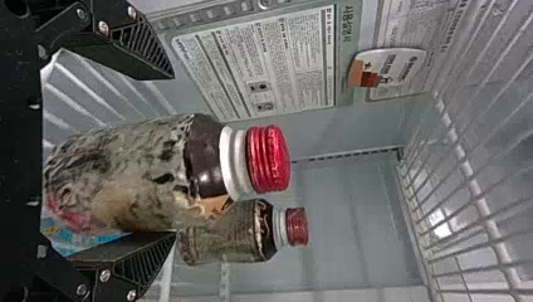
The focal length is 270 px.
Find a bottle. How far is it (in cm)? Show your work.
Location: (152, 174)
Edge pixels: (159, 118), (171, 228)
Size in the image = sqrt((171 - 159)**2 + (228 - 118)**2) = 111 px
Real size ~ 5.9 cm
Depth = focal length * real size / size in the image = 270 * 5.9 / 111 = 14.4 cm
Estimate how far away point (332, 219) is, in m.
0.422
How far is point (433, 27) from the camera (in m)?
0.232
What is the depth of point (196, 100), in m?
0.303
